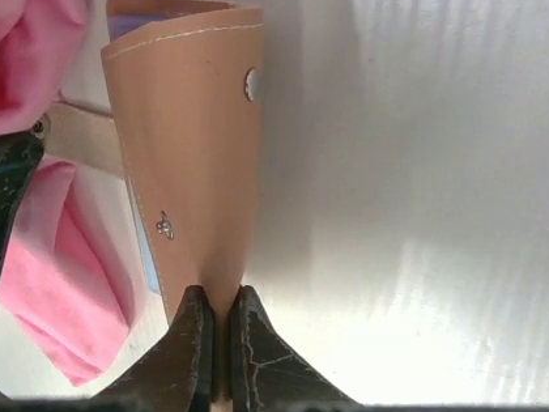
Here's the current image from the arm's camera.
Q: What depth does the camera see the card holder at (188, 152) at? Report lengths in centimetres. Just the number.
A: 12.1
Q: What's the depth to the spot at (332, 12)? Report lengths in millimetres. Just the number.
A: 134
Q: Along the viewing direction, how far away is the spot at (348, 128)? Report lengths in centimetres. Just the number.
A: 14.5
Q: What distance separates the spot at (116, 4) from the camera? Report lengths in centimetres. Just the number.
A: 16.2
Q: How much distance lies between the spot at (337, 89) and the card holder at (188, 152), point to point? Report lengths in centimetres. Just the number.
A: 4.3
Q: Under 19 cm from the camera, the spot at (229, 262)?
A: yes
